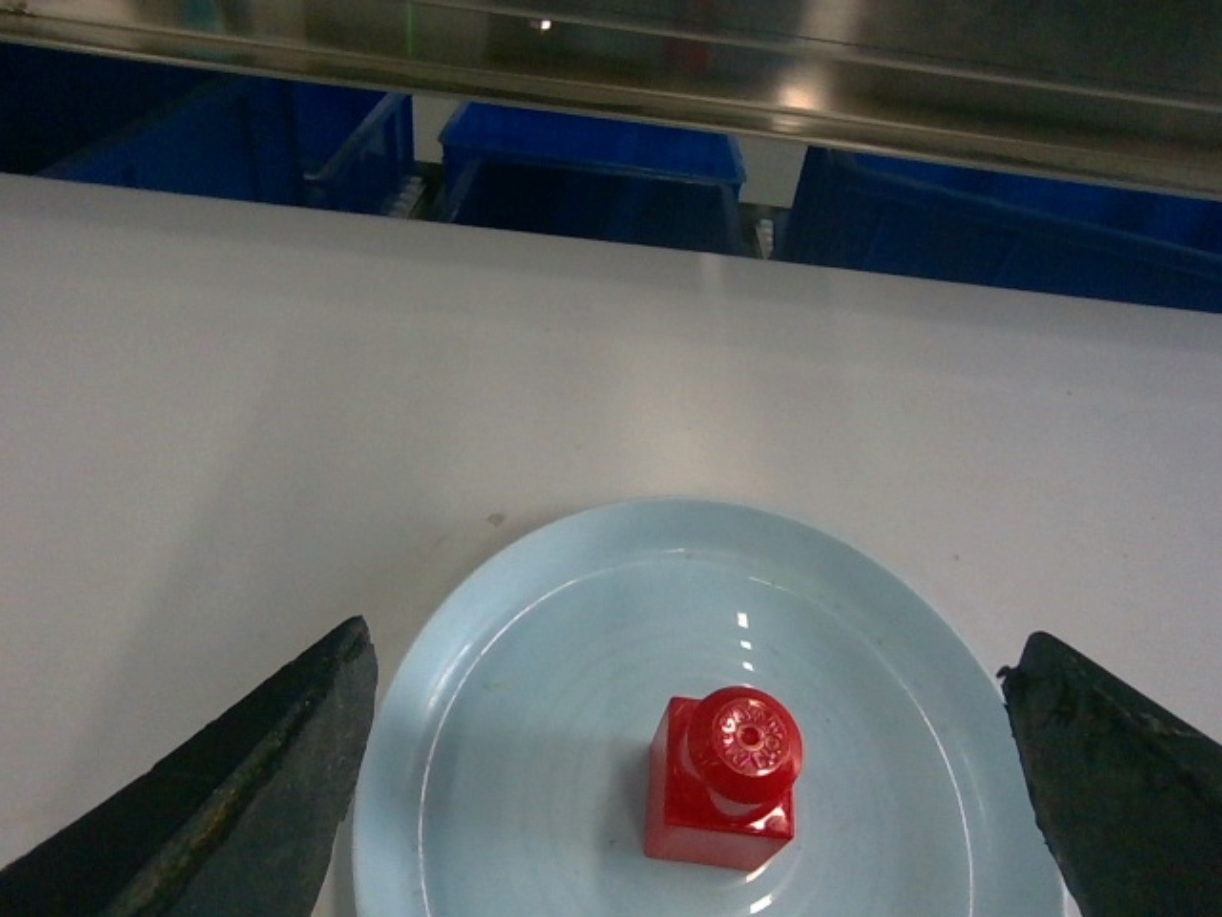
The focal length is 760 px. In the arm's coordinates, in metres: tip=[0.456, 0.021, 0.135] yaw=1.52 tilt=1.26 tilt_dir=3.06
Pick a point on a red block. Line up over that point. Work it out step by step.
Red block: at (732, 784)
Spot straight below the gripper: (607, 885)
Offset right in the picture ≈ 0.022 m
Offset up in the picture ≈ 0.009 m
Picture right, in the arm's axes = (cos(yaw), sin(yaw)) = (cos(1.52), sin(1.52)) = (0.051, 0.999)
Picture up, in the arm's axes = (-sin(yaw), cos(yaw)) = (-0.999, 0.051)
Move = offset right * picture right + offset up * picture up = 0.022 * (0.051, 0.999) + 0.009 * (-0.999, 0.051) = (-0.008, 0.022) m
New position = tip + move = (0.456, 0.021) + (-0.008, 0.022) = (0.448, 0.043) m
Length of the move = sqrt((-0.008)^2 + 0.022^2) = 0.023 m
Lined up before moving (within 0.02 m)? 0.023 >= 0.02, so no
